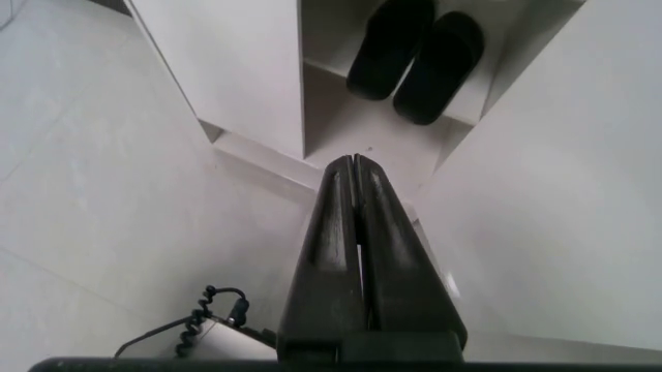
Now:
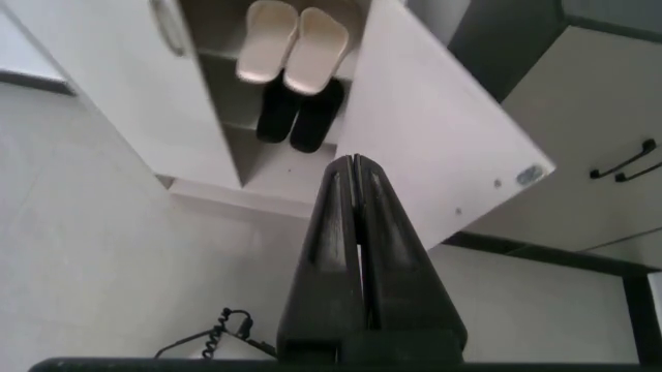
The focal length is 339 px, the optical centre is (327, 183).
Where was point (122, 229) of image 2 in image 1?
[152, 180]
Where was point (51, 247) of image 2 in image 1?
[70, 183]
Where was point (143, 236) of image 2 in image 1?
[173, 193]
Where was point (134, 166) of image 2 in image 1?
[181, 109]
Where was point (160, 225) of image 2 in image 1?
[196, 185]
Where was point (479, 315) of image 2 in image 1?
out of view
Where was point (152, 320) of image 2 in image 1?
[163, 298]
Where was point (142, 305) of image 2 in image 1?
[155, 276]
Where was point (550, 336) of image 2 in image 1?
out of view
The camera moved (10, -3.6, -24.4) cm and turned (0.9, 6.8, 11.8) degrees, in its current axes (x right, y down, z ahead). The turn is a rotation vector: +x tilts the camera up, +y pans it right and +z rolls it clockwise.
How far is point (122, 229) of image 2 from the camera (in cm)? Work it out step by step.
Same point in image 1: (152, 180)
Lens distortion: small
Without the rotation = (152, 180) rotated by (-0.9, -6.8, -11.8) degrees = (102, 228)
Parallax in x = 102 - 122 = -20 px
Pixels from centre = 102 - 327 = -225 px
Depth = (focal length * move right - pixels from centre * move ahead) / parallax = (339 * 10 - (-225) * (-24.4)) / (-20) = (3390 - 5490) / (-20) = -2100 / (-20) = 105.0 cm
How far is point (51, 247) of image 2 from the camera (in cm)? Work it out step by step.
Same point in image 1: (70, 183)
Lens distortion: small
Without the rotation = (70, 183) rotated by (-0.9, -6.8, -11.8) degrees = (7, 251)
Parallax in x = 7 - 51 = -44 px
Pixels from centre = 7 - 327 = -320 px
Depth = (focal length * move right - pixels from centre * move ahead) / parallax = (339 * 10 - (-320) * (-24.4)) / (-44) = (3390 - 7808) / (-44) = -4418 / (-44) = 100.4 cm
